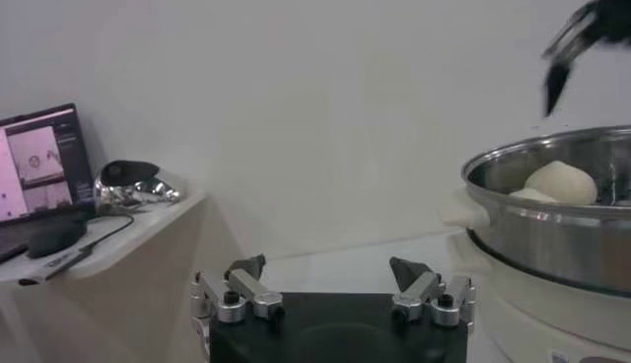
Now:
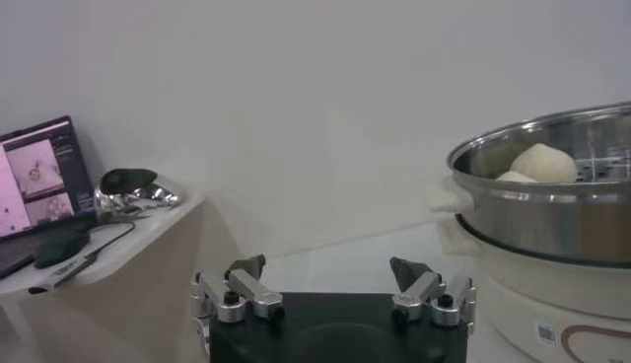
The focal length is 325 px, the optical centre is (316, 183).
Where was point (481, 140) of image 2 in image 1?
[497, 153]
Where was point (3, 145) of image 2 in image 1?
[4, 129]
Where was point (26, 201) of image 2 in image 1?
[24, 188]
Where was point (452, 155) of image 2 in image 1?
[466, 166]
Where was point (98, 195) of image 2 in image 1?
[97, 186]
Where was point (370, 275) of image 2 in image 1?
[371, 285]
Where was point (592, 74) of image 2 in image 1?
[611, 91]
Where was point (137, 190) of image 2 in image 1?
[138, 184]
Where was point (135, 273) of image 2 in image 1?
[131, 267]
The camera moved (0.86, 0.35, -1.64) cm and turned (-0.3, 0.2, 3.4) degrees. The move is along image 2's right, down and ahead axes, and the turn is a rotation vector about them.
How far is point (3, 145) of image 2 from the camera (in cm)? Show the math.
Match in image 1: (4, 129)
Lens distortion: small
Corrected for the turn = (4, 129) rotated by (0.3, -0.2, -3.4) degrees = (-1, 146)
Disparity in x = -1 - 3 = -4 px, too small to triangulate
Estimated depth ≈ 73.3 cm
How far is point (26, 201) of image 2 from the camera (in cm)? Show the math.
Match in image 1: (24, 188)
Lens distortion: small
Corrected for the turn = (24, 188) rotated by (0.3, -0.2, -3.4) degrees = (23, 204)
Disparity in x = 23 - 26 = -3 px, too small to triangulate
Estimated depth ≈ 75.4 cm
